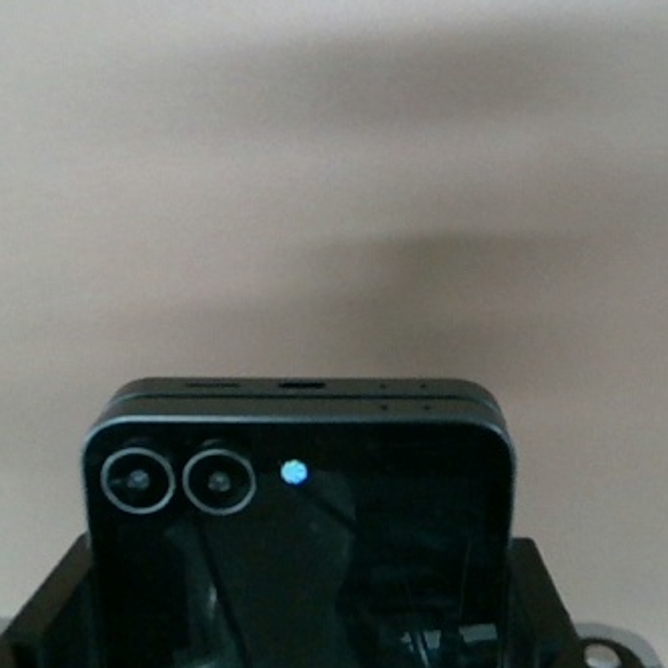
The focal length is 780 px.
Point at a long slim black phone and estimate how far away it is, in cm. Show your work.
Pixel: (301, 534)
Endpoints: (95, 561), (504, 561)
Size in the image = 504 - 95 = 409 px
True size ~ 6.8 cm
Distance = focal length * true size / size in the image = 780 * 6.8 / 409 = 13.0 cm
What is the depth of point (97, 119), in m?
0.270
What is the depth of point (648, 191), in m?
0.257
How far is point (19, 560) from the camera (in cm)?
35.5
